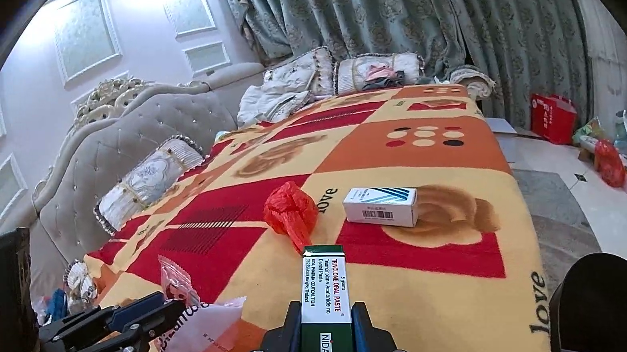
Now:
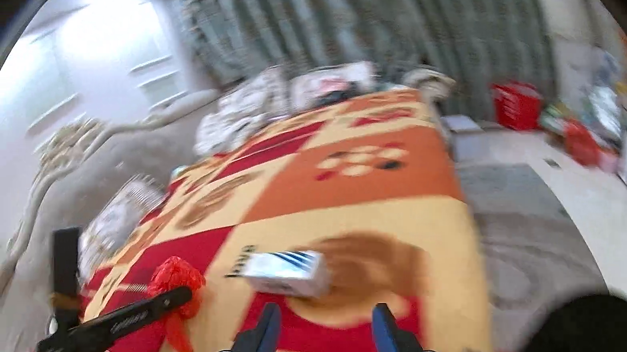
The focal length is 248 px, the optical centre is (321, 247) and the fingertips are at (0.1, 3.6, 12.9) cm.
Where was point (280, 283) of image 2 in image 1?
[381, 210]
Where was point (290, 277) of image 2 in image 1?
[393, 204]
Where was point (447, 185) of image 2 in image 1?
[502, 165]
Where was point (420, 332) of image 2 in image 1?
[500, 257]
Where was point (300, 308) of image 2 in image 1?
[394, 233]
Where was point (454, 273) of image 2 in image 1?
[518, 223]
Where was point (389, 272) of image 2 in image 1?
[469, 215]
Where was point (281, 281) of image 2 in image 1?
[384, 207]
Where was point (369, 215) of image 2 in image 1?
[442, 176]
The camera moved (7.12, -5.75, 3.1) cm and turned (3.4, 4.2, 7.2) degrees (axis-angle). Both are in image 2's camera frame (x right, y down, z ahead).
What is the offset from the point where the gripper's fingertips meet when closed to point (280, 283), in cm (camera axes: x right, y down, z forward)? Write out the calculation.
Match in image 1: (381, 210)
Lens distortion: small
Corrected for the turn = (381, 210) rotated by (-3.4, -4.2, -7.2) degrees = (358, 219)
Shift in x = 358 - 280 = 78 px
Pixels from centre = 358 - 321 = 37 px
Depth = (focal length · move right - pixels from centre · move ahead) / shift = (248 · 7.12 - 37 · 3.1) / 78 = (1765.76 - 114.7) / 78 = 1651.06 / 78 = 21.2 cm
Right of the camera = (x - centre x) · depth / focal length = (280 - 321) · 21.2 / 248 = -3.5 cm
Down from the camera = (y - centre y) · depth / focal length = (283 - 247) · 21.2 / 248 = 3.1 cm
Offset = (right, down, depth) - fingertips = (-3.5, 3.1, 21.2) - (0.1, 3.6, 12.9) = (-3.6, -0.5, 8.3) cm
Would the fingertips close on that exact spot? no
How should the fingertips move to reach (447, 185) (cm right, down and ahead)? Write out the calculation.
Match in image 1: (502, 165)
Lens distortion: too large to triangulate
Estimated depth ≈ 26.0 cm
Right of the camera ≈ 14.9 cm
Down from the camera ≈ -7.4 cm
Offset = (right, down, depth) - fingertips = (14.9, -7.4, 26.0) - (0.1, 3.6, 12.9) = (14.8, -11.0, 13.1) cm
Would the fingertips close on that exact spot? no
